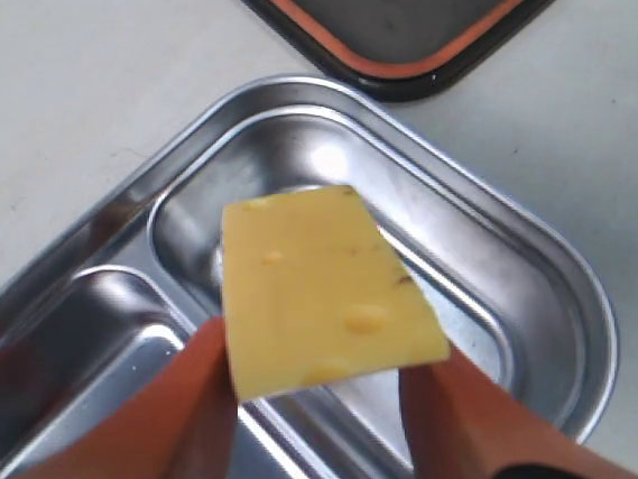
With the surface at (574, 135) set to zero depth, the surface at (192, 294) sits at -58 mm.
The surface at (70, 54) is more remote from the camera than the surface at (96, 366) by 67 mm.
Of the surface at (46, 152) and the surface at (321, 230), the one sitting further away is the surface at (46, 152).
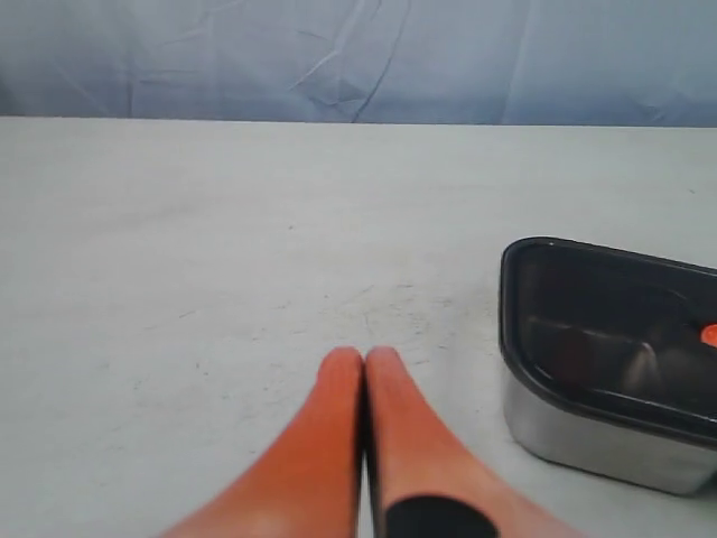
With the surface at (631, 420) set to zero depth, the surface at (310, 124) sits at 412 mm.
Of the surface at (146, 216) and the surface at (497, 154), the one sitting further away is the surface at (497, 154).
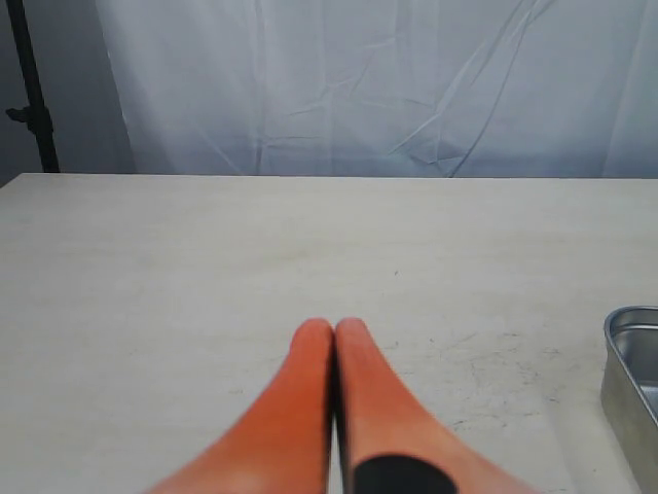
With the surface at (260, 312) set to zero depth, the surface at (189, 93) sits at 275 mm.
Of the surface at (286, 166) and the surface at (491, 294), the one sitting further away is the surface at (286, 166).
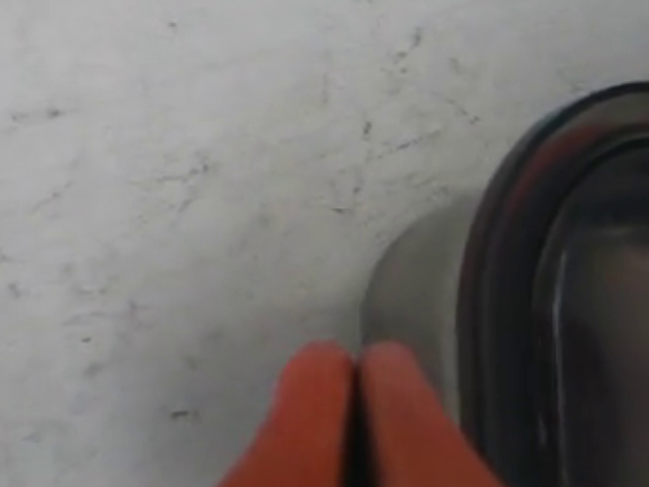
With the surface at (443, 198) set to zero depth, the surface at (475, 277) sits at -74 mm.
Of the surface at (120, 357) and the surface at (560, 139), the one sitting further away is the surface at (120, 357).
